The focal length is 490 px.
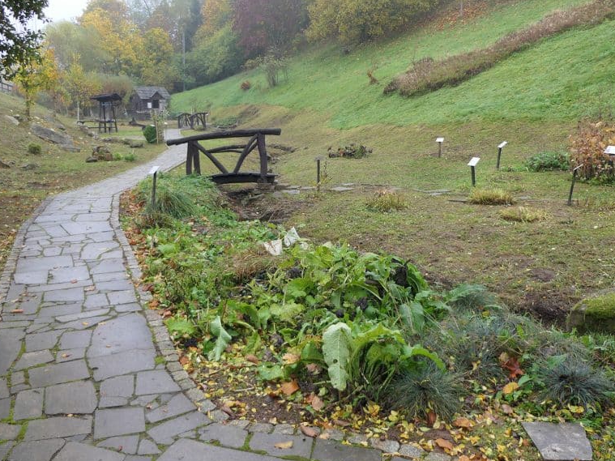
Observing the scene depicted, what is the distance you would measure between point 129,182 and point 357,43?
26157mm

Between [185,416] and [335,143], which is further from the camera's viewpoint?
[335,143]

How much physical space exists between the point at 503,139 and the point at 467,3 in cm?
2099

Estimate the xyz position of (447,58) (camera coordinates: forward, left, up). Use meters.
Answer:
(21.39, -6.04, 7.43)

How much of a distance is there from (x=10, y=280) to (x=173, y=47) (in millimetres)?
59308

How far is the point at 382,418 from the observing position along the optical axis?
315 centimetres

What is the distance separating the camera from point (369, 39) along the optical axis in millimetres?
33195

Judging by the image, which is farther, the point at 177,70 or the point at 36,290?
the point at 177,70

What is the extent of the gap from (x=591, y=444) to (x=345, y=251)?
103 inches

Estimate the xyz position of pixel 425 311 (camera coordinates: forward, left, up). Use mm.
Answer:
(4338, -1027, -705)

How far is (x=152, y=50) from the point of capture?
162 ft

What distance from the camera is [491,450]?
288cm

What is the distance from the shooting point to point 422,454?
2.82 metres

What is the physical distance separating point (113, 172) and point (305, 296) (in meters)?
11.0

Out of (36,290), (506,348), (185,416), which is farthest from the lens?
(36,290)

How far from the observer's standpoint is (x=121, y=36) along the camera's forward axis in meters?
51.2

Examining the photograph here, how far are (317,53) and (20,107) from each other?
2162 centimetres

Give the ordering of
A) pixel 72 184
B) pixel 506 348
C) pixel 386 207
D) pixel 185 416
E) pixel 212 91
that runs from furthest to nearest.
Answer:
pixel 212 91
pixel 72 184
pixel 386 207
pixel 506 348
pixel 185 416

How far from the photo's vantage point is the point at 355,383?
10.8 feet

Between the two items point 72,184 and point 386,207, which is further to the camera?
point 72,184

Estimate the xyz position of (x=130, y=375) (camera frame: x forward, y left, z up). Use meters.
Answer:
(3.59, 1.30, -1.07)

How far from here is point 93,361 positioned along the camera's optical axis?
3746 mm

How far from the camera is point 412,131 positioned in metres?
16.2
